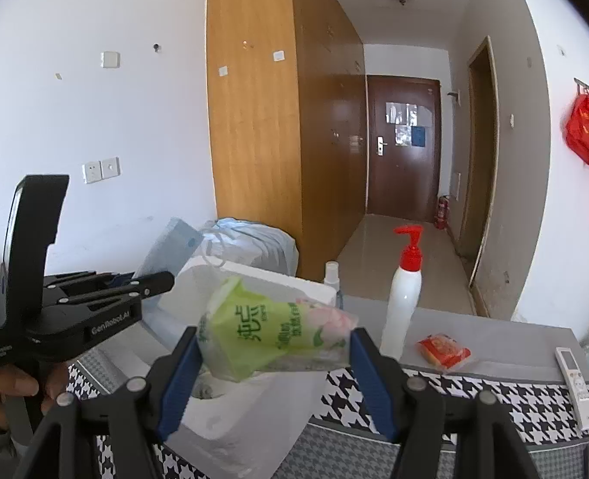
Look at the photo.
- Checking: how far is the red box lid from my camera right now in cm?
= Can't see any red box lid.
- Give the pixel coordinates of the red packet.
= (444, 349)
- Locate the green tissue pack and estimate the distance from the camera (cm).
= (275, 336), 9.9 cm
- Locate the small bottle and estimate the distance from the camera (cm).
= (332, 275), 36.1 cm
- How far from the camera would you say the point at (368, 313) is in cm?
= 45.6
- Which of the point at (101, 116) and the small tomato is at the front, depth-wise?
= Not in frame.
